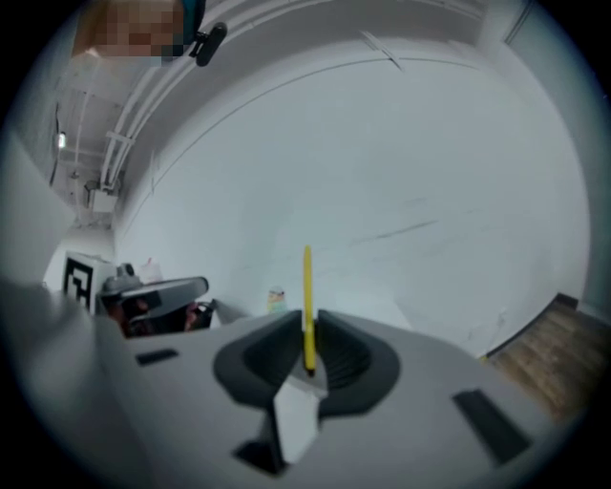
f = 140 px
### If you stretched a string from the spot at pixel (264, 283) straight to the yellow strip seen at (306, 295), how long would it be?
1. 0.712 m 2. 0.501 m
1.

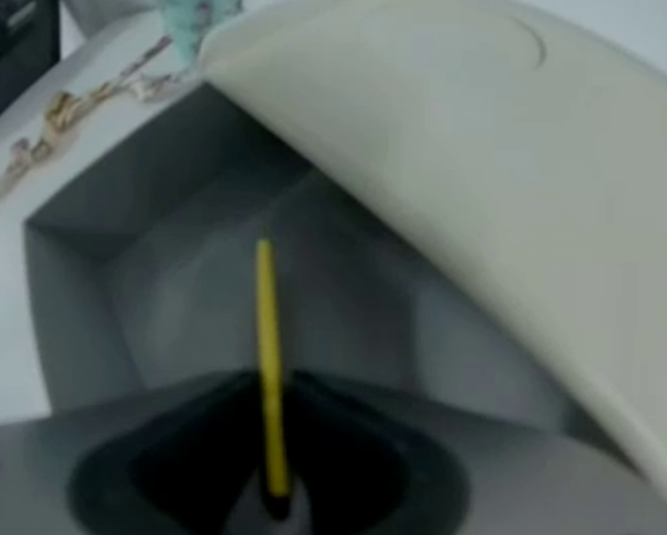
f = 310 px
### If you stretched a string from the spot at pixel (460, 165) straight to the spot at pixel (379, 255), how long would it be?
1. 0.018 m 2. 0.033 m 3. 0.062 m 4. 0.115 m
3.

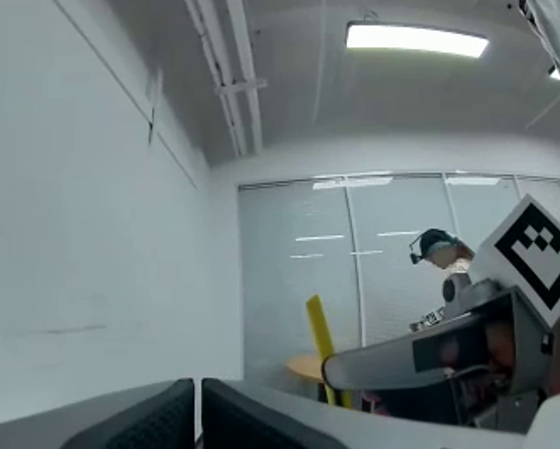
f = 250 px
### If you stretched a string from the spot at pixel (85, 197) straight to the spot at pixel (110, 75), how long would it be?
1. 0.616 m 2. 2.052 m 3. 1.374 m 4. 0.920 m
1.

